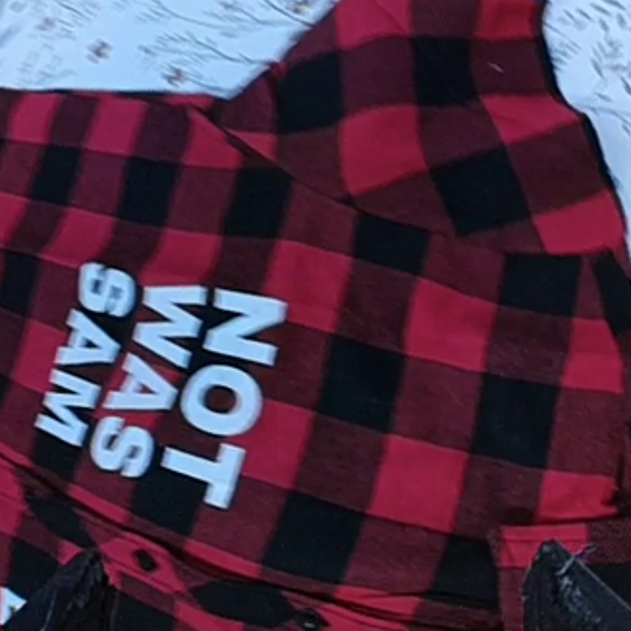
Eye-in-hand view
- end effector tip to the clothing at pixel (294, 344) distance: 21.6 centimetres.
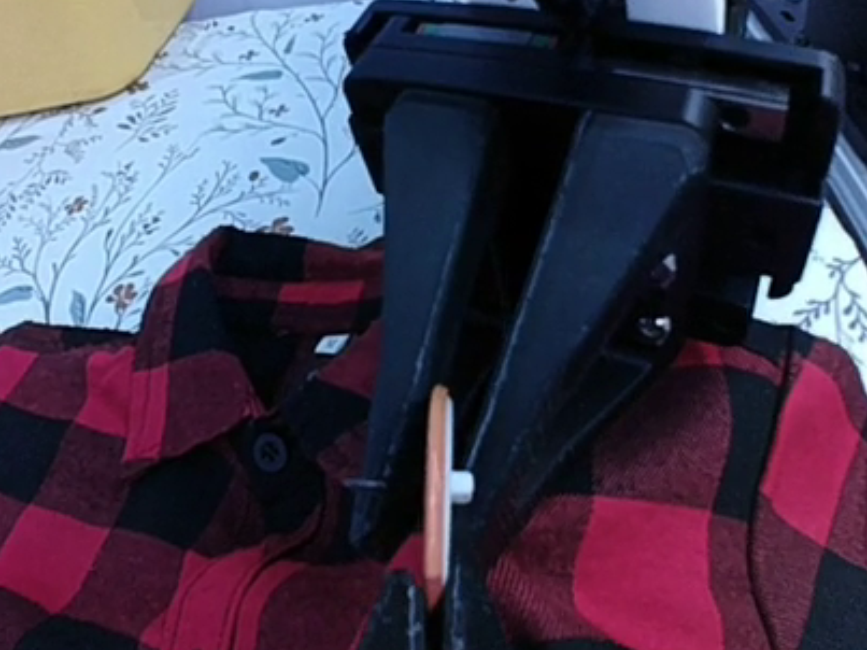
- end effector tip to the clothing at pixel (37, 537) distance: 18.3 centimetres.
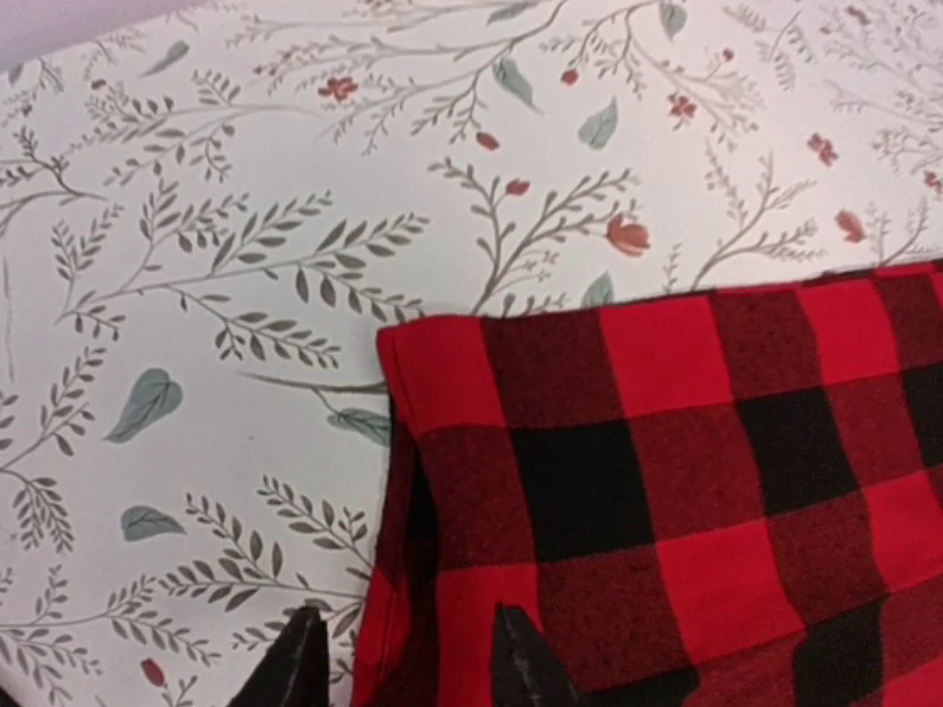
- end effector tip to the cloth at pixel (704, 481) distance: 10.7 centimetres.
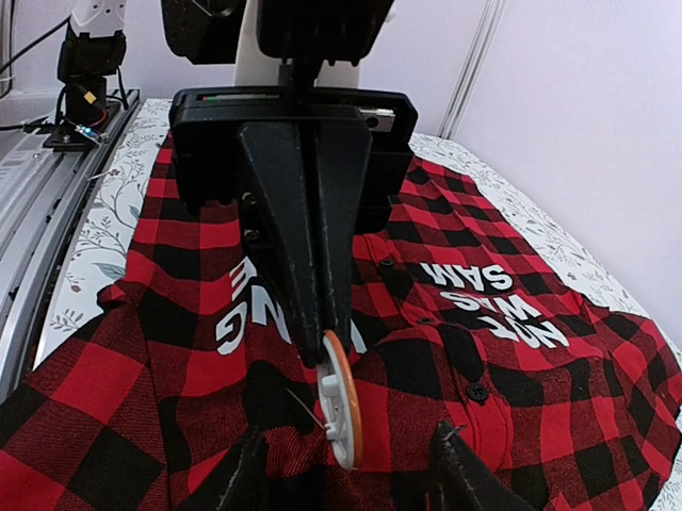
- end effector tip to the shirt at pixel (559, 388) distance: 18.4 centimetres.
